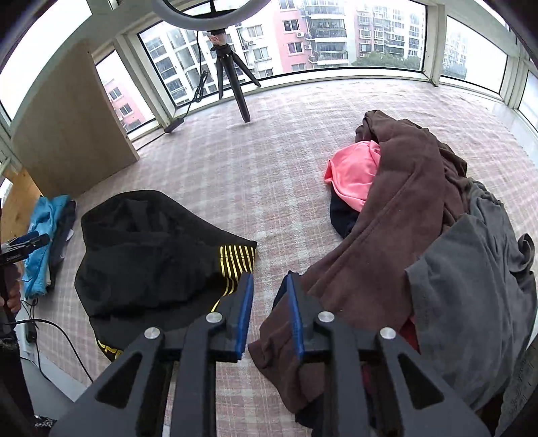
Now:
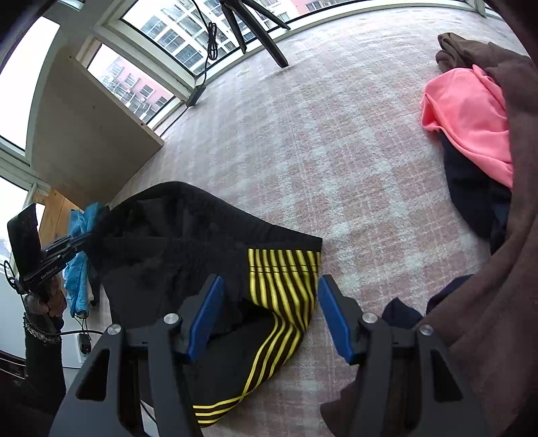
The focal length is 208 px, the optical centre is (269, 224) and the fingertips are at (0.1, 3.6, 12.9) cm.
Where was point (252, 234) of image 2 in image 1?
[211, 236]
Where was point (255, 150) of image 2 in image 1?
[214, 181]
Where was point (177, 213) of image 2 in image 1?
[154, 215]
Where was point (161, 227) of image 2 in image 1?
[142, 223]
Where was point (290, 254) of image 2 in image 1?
[241, 249]
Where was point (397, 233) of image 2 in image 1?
[294, 239]
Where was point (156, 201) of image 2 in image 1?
[141, 202]
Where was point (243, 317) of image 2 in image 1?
[203, 286]
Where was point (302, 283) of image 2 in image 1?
[246, 265]
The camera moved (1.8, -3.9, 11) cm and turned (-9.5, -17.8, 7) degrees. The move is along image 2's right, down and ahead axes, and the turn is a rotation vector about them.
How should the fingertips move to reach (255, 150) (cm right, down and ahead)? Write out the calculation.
Match in image 1: (214, 181)
Lens distortion: too large to triangulate
Depth by eye ≈ 22.9 cm
Right of the camera ≈ -1.6 cm
Down from the camera ≈ -8.6 cm
Offset = (right, down, depth) - fingertips = (-1.6, -8.6, 22.9) - (0.1, 3.6, 12.9) = (-1.7, -12.2, 10.0) cm
Between the fingers? no
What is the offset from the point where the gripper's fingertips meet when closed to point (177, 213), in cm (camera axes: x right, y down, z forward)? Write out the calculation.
Match in image 1: (154, 215)
Lens distortion: too large to triangulate
Depth by eye ≈ 24.4 cm
Right of the camera ≈ -11.5 cm
Down from the camera ≈ -1.4 cm
Offset = (right, down, depth) - fingertips = (-11.5, -1.4, 24.4) - (0.1, 3.6, 12.9) = (-11.6, -5.0, 11.5) cm
Between the fingers? no
